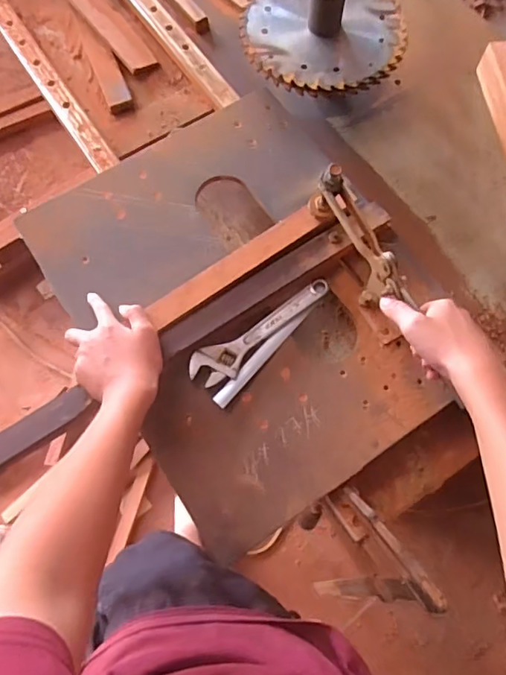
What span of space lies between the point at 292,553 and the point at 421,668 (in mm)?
415

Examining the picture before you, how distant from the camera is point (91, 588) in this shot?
34.0cm

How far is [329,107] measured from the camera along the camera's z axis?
813 mm

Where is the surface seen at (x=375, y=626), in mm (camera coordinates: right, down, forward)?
(293, 691, 1245)

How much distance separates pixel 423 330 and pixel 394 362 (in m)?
0.12

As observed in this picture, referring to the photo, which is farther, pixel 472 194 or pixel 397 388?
pixel 472 194

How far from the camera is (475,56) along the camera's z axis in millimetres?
853

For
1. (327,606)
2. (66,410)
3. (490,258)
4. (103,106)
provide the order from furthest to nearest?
(327,606) > (103,106) > (490,258) > (66,410)

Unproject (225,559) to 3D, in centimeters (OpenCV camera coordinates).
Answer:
(-2.8, 22.6, 52.8)

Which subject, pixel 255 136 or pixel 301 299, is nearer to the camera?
pixel 301 299

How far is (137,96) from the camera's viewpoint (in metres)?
0.82

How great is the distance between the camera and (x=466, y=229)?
0.73 metres

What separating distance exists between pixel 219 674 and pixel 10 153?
72.57 inches

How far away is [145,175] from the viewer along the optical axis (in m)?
0.71

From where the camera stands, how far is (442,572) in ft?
4.26

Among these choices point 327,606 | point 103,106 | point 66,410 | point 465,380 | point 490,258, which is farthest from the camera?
point 327,606

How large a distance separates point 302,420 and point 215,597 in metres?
0.21

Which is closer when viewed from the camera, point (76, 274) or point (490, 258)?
point (76, 274)

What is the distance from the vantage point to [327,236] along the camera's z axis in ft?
2.08

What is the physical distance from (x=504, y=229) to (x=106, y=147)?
1.898 feet

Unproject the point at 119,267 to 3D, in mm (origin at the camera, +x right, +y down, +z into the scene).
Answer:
(-167, -88, 650)

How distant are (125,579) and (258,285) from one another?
0.38 m

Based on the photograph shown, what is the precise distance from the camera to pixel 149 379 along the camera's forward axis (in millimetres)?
527
